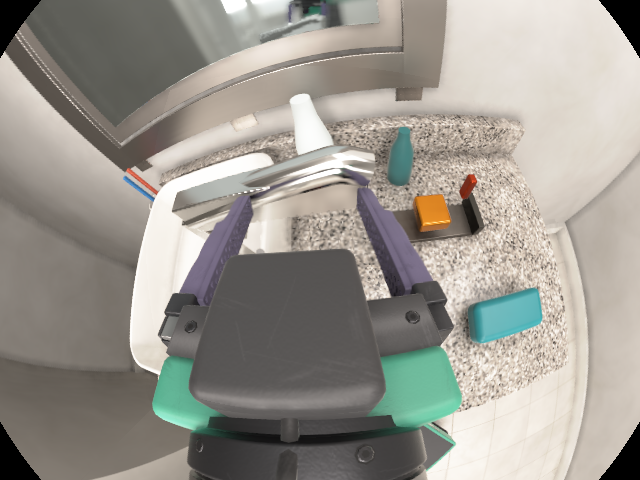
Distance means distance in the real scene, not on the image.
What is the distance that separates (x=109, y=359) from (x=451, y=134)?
2352 millimetres

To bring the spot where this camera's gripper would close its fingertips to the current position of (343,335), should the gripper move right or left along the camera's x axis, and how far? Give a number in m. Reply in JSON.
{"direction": "right", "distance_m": 0.016}

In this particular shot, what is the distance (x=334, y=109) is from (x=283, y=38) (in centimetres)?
19.0

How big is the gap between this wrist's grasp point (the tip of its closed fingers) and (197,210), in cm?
10.1

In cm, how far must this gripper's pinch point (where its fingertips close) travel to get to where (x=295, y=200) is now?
1.4

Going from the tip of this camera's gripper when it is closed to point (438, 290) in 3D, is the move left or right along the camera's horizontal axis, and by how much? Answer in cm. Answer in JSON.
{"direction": "right", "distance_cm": 5.8}

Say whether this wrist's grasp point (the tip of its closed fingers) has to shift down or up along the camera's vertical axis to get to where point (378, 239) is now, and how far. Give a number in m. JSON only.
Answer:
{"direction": "down", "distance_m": 0.030}

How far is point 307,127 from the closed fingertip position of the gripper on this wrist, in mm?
228

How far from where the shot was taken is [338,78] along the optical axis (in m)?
0.330

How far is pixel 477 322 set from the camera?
0.286 m

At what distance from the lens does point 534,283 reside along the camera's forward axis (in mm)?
313

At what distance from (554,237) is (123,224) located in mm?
2770

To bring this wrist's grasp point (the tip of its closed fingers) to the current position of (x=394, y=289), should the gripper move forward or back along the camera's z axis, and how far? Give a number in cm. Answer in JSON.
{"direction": "back", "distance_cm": 7.4}

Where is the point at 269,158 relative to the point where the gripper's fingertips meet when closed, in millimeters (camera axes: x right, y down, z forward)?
(-84, -126, 232)

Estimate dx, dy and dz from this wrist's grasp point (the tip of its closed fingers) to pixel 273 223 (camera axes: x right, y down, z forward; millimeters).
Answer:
(-67, 2, 204)

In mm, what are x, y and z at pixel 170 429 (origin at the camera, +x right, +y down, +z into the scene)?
(-647, 821, 547)

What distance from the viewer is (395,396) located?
4.0 cm

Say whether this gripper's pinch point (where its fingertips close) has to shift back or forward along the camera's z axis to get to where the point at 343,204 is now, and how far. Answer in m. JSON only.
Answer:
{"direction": "forward", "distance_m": 0.020}

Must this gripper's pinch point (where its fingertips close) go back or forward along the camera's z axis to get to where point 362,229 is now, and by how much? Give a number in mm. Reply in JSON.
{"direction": "forward", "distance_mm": 279}

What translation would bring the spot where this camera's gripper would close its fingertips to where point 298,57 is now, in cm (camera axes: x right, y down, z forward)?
(-2.5, -28.5, 12.5)
